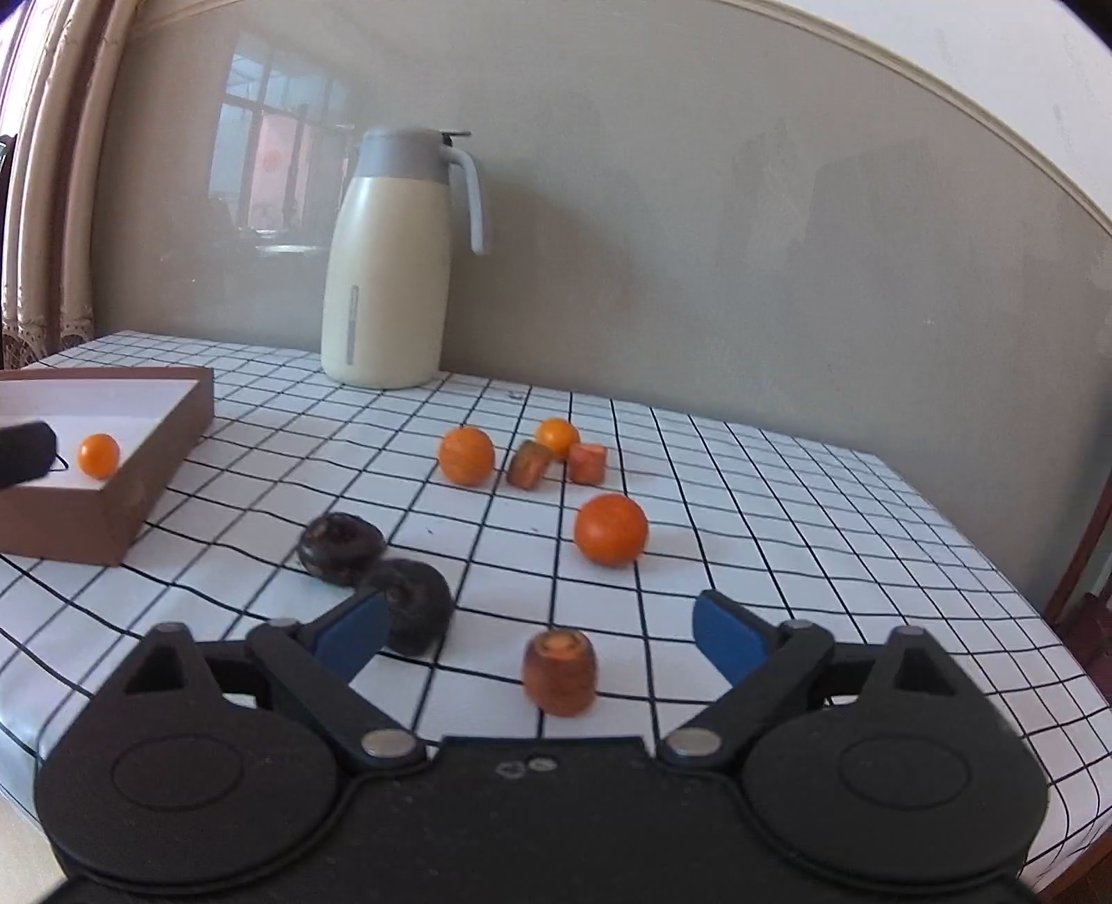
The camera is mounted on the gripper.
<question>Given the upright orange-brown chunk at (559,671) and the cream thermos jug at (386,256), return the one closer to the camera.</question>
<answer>upright orange-brown chunk</answer>
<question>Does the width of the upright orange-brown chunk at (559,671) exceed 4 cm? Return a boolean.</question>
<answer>False</answer>
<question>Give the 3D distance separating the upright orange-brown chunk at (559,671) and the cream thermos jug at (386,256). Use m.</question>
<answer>0.426</answer>
